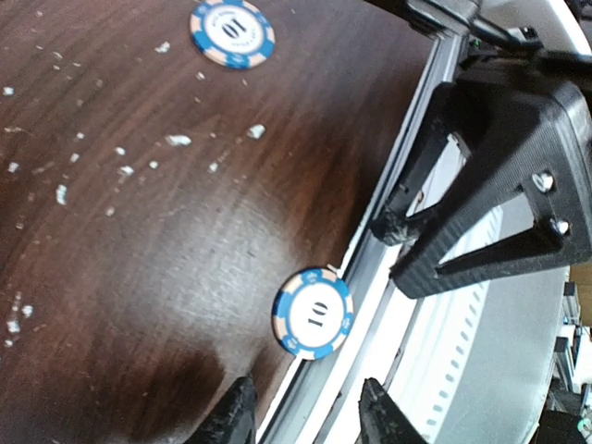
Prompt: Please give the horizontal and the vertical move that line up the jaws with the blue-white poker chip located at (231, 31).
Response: 3.4 cm to the left, 11.9 cm up

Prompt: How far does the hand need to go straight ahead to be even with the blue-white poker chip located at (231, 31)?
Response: roughly 7.8 cm

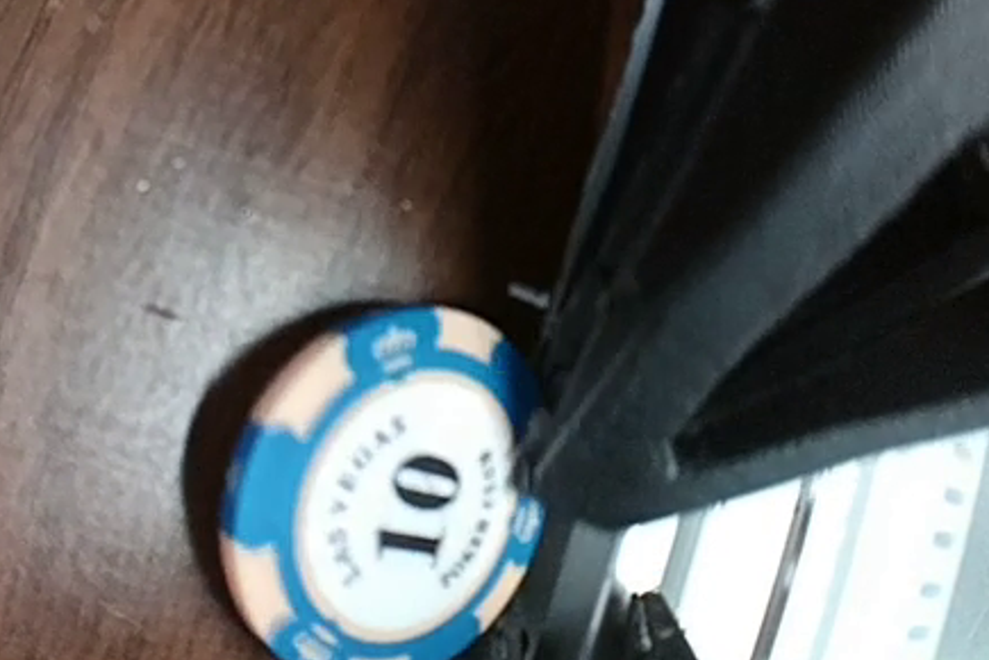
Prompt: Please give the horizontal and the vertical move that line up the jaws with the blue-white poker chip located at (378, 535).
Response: 1.9 cm to the left, 3.2 cm up

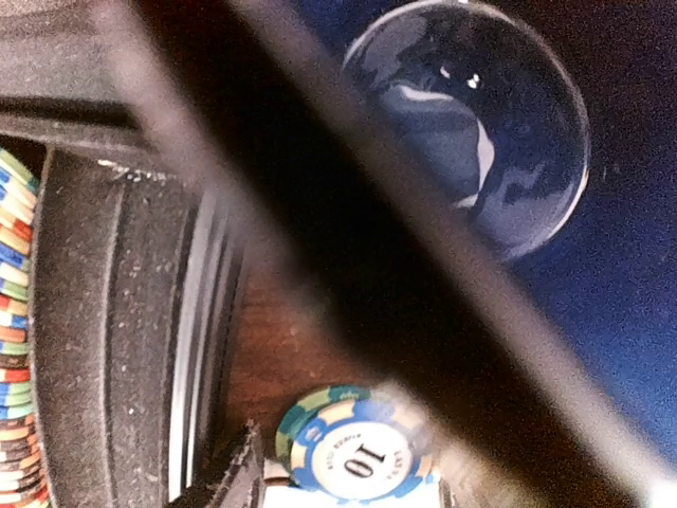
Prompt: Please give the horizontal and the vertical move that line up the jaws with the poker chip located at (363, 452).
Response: 0.4 cm to the right, 0.1 cm down

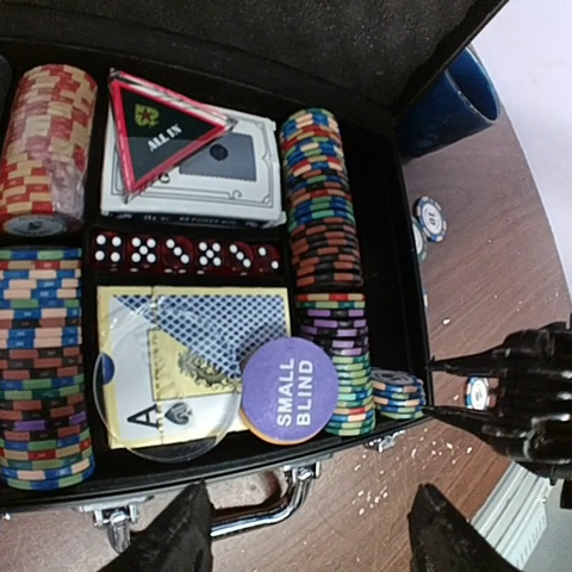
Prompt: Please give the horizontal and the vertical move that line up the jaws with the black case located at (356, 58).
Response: 2.8 cm to the right, 13.3 cm up

